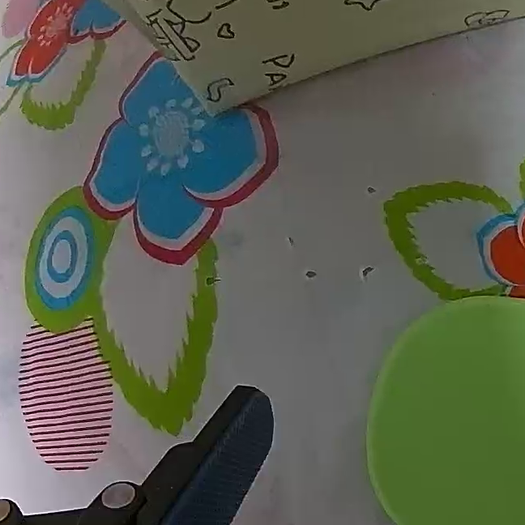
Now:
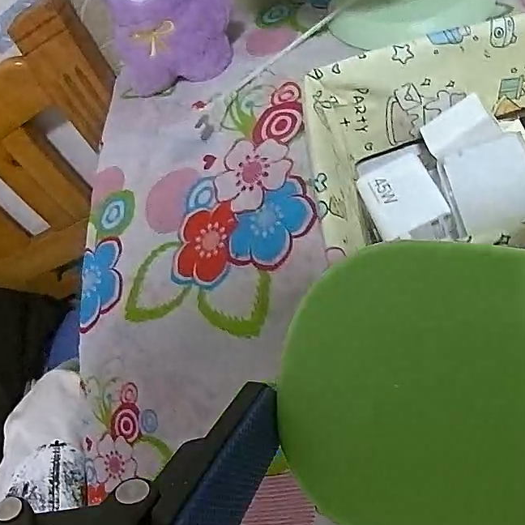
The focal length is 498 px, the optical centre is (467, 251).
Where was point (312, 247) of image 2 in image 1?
out of view
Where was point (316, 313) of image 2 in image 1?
moved
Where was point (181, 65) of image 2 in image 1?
out of view
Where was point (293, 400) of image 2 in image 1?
moved
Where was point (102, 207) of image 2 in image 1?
out of view
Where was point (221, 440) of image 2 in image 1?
on the gripper
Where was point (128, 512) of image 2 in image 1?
on the gripper
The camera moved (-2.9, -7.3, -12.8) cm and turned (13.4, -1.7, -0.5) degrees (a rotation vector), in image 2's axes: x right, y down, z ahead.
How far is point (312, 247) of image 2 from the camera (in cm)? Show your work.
Match in image 1: out of view, so can't triangulate
Depth by eye: about 33.4 cm
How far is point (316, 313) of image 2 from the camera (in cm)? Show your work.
Match in image 1: it moved, so can't triangulate
Depth by eye: about 11.1 cm
